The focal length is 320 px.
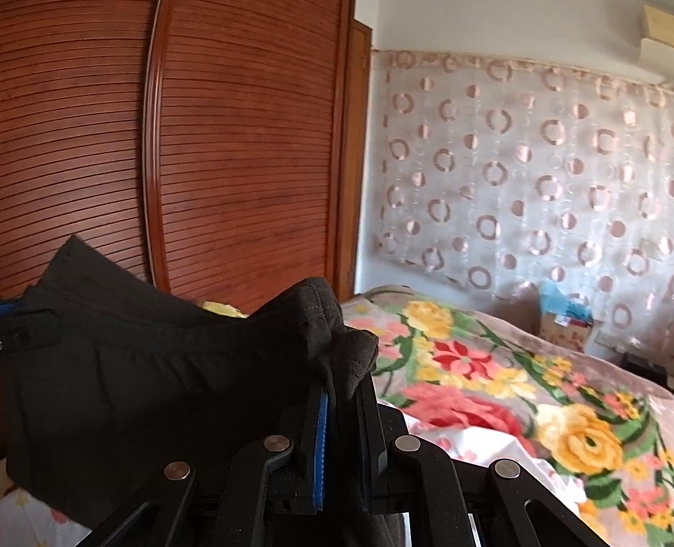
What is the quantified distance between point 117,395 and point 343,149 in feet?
3.782

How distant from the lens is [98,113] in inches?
20.36

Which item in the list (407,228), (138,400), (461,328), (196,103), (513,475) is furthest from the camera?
(407,228)

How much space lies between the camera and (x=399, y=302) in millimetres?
1277

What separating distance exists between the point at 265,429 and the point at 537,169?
1848 mm

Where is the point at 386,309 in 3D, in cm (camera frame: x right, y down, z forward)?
(18.2, 13.2, 121.5)

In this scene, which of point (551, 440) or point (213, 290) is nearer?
point (551, 440)

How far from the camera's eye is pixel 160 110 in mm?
625

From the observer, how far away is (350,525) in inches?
3.11

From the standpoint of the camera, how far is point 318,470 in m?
0.068

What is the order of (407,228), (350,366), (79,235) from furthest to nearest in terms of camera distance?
(407,228)
(79,235)
(350,366)

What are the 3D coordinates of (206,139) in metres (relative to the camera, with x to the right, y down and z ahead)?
(-0.333, -0.348, 0.751)

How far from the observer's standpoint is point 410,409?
2.274 ft

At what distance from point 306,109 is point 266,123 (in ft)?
0.566

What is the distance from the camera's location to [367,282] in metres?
2.367

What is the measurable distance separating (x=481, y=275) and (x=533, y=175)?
662 millimetres

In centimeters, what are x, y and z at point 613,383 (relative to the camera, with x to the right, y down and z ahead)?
(99.0, 36.7, 81.7)

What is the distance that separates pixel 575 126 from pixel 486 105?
0.515m

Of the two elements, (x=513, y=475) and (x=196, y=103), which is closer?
(x=513, y=475)

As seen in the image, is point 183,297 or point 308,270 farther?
point 308,270

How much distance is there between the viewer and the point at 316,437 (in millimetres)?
78

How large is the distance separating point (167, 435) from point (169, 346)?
0.047 meters

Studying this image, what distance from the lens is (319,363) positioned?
115mm
